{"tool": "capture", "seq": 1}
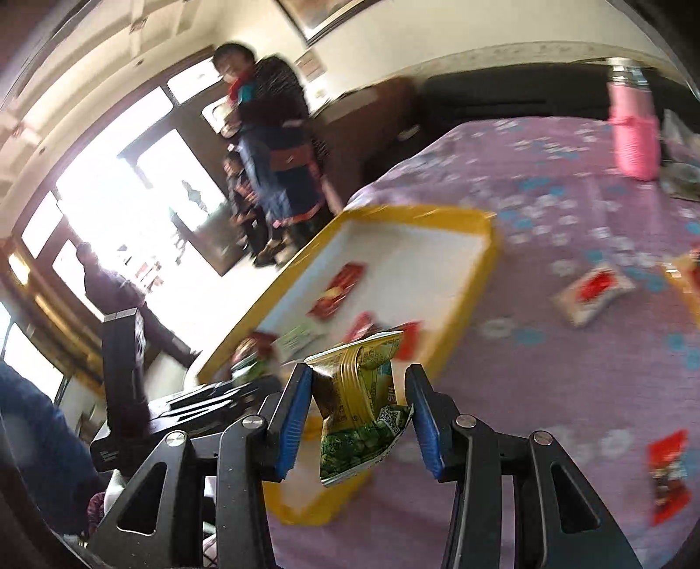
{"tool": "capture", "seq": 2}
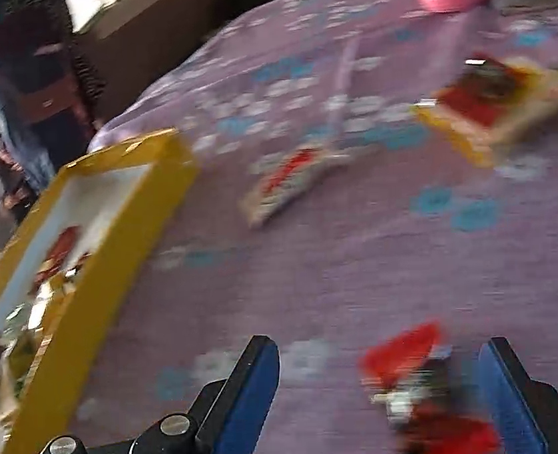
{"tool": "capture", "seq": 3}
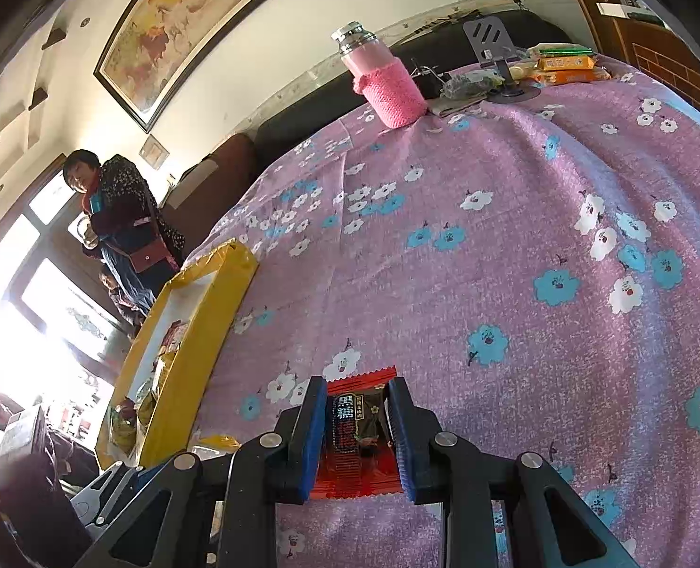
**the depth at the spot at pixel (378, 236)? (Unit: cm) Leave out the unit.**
23.8

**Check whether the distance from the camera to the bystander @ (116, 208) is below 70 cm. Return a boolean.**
False

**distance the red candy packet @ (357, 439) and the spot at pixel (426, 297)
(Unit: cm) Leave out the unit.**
9.8

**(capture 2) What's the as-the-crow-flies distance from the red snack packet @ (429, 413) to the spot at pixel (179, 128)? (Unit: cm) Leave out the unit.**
38.6

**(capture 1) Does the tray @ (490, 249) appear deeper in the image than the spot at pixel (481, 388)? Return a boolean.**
True

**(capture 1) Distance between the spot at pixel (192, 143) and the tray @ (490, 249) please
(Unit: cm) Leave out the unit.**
324.1

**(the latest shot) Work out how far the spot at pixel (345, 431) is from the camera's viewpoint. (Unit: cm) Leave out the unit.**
10.1

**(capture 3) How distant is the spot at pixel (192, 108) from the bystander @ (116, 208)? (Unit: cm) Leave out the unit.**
128.1

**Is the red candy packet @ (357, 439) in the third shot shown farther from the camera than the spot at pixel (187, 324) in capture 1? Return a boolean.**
False

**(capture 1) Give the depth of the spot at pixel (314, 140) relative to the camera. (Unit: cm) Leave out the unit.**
106.9

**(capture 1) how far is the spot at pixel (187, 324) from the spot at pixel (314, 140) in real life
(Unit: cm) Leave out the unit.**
248.1

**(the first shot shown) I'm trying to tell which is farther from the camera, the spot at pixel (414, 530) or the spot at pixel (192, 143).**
spot at pixel (192, 143)

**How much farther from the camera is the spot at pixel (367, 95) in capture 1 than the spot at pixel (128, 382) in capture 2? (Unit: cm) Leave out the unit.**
100.3

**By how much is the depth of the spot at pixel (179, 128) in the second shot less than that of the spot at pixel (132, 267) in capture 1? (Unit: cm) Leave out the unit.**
208.0

